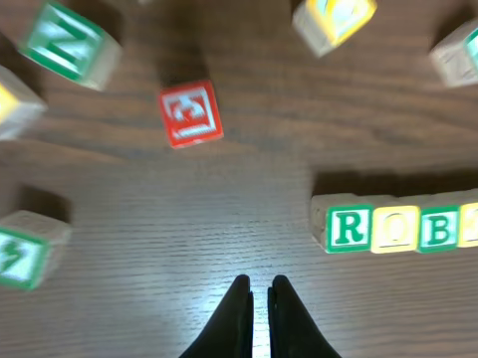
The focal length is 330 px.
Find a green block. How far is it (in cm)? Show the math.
Pixel: (440, 218)
Endpoints: (438, 207), (438, 251)
Apparent size = 251 − 207 = 44 px
Physical size ≈ 2.9 cm
Distance from the camera = focal length × physical size / apparent size = 330 × 2.9 / 44 = 21.8 cm
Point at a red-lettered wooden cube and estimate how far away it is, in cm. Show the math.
Pixel: (188, 99)
Endpoints: (183, 84), (197, 143)
Apparent size = √((197 − 183)² + (143 − 84)²) = 61 px
Physical size ≈ 3.1 cm
Distance from the camera = focal length × physical size / apparent size = 330 × 3.1 / 61 = 16.8 cm
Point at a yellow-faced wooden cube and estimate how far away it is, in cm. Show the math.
Pixel: (396, 219)
Endpoints: (395, 206), (395, 252)
Apparent size = 252 − 206 = 46 px
Physical size ≈ 3.0 cm
Distance from the camera = focal length × physical size / apparent size = 330 × 3.0 / 46 = 21.5 cm
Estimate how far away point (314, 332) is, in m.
0.062
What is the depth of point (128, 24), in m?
0.186
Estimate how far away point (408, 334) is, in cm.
25.3
